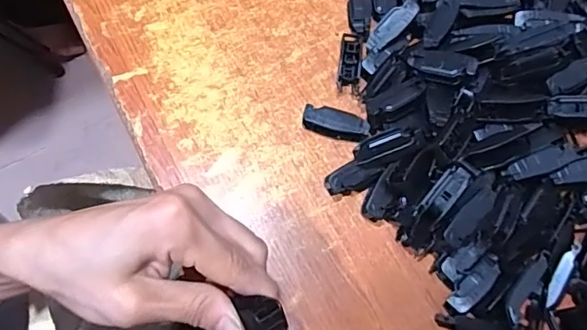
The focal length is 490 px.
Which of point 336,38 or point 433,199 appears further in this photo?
point 336,38

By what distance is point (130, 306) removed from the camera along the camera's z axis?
21.8cm

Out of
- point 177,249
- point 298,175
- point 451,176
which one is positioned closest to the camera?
point 177,249

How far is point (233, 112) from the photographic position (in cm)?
36.9

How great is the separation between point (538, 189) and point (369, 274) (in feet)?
0.423

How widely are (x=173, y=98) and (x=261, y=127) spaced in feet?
0.233

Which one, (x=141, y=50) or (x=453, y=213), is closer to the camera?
(x=453, y=213)

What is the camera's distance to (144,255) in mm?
218

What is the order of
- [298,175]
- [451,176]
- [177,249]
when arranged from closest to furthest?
[177,249] < [451,176] < [298,175]

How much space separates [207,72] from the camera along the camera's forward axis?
1.235ft

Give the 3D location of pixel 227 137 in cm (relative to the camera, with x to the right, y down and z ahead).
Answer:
(-4.9, -2.2, 36.4)

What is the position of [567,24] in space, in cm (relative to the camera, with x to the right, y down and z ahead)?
(20.3, -10.5, 35.5)

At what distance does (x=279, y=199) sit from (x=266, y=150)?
0.038m

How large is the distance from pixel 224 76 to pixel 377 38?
12.2cm

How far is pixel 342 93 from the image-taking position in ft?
1.238

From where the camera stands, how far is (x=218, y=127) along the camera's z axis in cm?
36.5

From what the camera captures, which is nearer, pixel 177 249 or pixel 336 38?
pixel 177 249

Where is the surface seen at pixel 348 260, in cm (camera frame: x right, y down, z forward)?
(3.8, 6.3, 34.3)

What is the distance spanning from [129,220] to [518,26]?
11.97 inches

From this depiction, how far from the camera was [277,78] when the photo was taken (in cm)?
37.8

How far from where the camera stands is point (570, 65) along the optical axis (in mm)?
346

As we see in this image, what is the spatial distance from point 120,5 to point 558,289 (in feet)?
1.248

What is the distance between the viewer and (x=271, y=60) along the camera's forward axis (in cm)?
38.3
